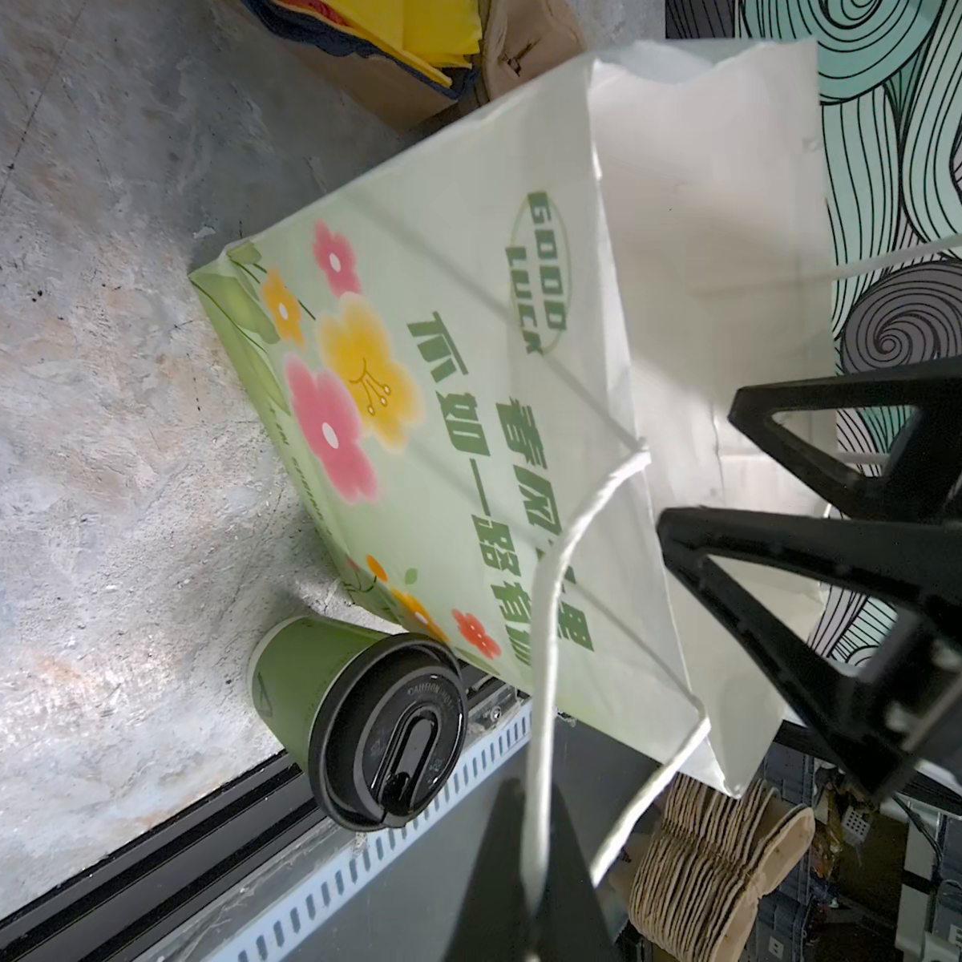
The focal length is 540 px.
Find the offset of the bag at (529, 302) from the fingertip point, expressed in the gripper frame. Round it. Answer: 0.00 m right; 0.07 m up; 0.07 m forward
Distance the end effector must still advance to draw level with the olive-green cup? Round it. Answer: 0.12 m
Which side would I find the olive-green cup on relative to my fingers, left or right? Answer: left
